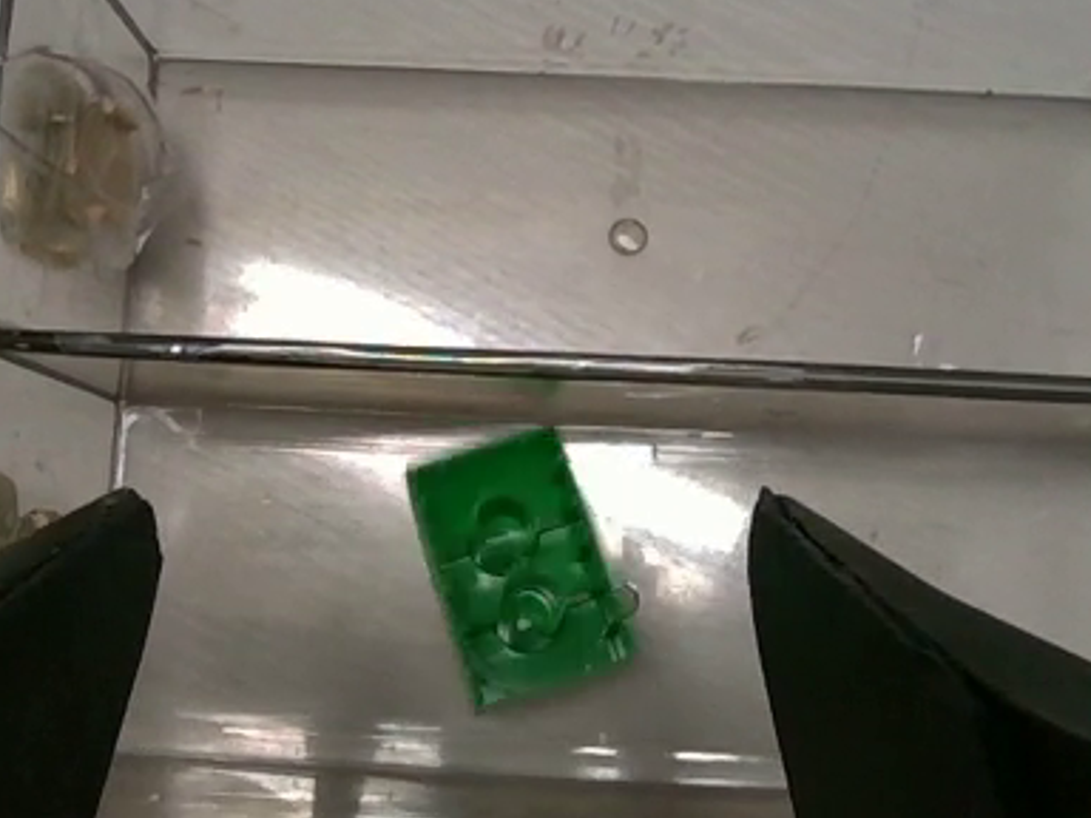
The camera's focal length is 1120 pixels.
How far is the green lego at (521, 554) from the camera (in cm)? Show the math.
True size ≈ 4.9 cm
Edges: (484, 446), (565, 682)
Size in the image = √((565 - 484)² + (682 - 446)²) = 250 px
Distance = focal length × true size / size in the image = 1120 × 4.9 / 250 = 22.0 cm
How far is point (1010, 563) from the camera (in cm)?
23.4
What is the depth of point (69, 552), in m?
0.121
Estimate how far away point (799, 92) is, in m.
0.249
